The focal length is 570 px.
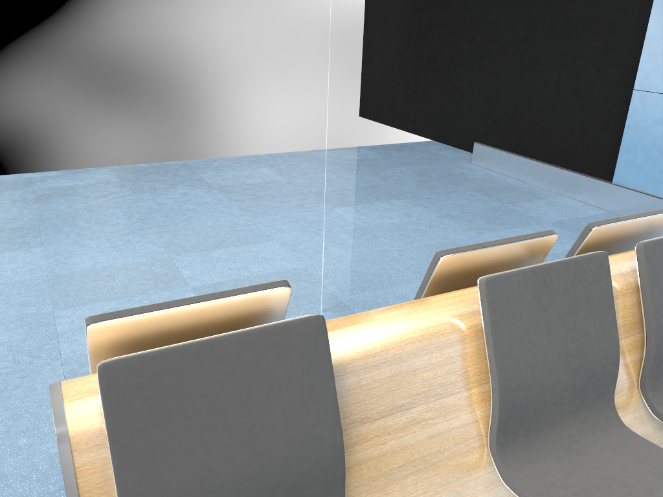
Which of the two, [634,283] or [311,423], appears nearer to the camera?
[311,423]

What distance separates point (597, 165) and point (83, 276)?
183 inches

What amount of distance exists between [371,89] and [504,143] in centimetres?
295

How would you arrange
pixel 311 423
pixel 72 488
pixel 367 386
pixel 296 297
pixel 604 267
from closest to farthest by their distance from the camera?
pixel 72 488 < pixel 311 423 < pixel 367 386 < pixel 604 267 < pixel 296 297

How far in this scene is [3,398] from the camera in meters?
2.39

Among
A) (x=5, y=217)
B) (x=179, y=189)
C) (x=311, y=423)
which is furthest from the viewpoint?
(x=179, y=189)

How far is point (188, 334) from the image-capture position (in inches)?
55.8

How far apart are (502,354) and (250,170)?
185 inches

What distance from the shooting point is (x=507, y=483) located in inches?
61.4

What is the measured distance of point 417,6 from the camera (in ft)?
24.8

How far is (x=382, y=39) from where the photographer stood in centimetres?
838

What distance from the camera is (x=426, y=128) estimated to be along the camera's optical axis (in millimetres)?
7783

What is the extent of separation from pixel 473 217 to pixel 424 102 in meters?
3.43

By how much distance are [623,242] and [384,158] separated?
4.64 meters

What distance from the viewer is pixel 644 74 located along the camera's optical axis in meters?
4.62

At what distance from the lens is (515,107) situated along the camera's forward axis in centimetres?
634

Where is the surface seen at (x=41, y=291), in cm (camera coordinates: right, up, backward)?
(-166, -25, -329)

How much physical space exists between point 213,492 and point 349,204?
12.8ft

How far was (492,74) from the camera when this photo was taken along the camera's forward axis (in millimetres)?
6562

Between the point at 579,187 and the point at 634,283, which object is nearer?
the point at 634,283

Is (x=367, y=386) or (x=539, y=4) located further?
(x=539, y=4)

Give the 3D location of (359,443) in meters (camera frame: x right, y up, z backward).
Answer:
(0.07, -0.48, -1.43)

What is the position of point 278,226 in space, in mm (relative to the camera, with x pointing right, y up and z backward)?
(-410, 167, -4408)
